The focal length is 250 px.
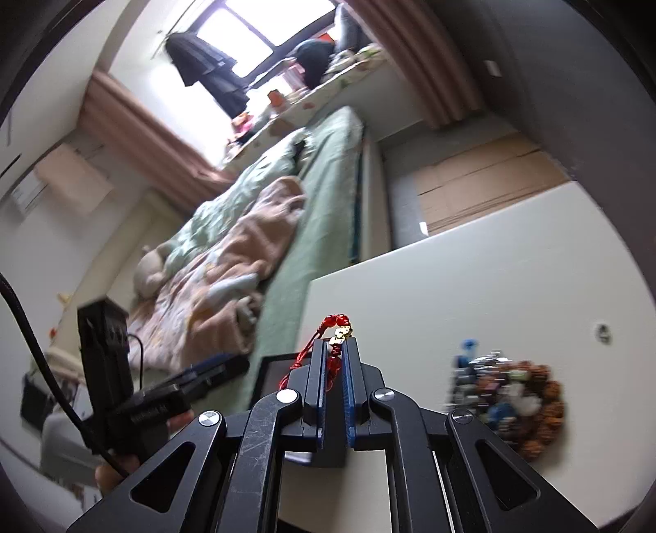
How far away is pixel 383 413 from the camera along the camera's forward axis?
74mm

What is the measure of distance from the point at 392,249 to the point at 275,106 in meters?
1.418

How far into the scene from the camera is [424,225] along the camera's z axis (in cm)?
98.6

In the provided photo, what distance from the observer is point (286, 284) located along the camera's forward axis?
1.553ft

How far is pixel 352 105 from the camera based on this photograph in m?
1.357

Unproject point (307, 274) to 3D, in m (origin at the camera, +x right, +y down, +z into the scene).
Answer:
(-0.044, -0.014, 0.455)

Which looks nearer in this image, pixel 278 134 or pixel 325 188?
pixel 325 188

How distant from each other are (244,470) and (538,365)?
0.694 ft

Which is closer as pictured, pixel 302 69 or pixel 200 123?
pixel 302 69

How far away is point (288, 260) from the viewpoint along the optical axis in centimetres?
52.4

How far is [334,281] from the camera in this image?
389mm

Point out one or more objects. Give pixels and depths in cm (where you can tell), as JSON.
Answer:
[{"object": "red string bracelet", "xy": [336, 323]}, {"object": "small silver ring", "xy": [603, 331]}, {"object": "box", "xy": [273, 377], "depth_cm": 28.9}]

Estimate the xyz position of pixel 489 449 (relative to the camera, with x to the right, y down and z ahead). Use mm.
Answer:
(47, 50, 52)

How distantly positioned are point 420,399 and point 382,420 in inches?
6.45

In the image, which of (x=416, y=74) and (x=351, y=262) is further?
(x=416, y=74)

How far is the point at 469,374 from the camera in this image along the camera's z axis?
16.9 cm

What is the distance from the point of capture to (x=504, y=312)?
0.651 feet

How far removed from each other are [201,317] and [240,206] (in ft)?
1.961
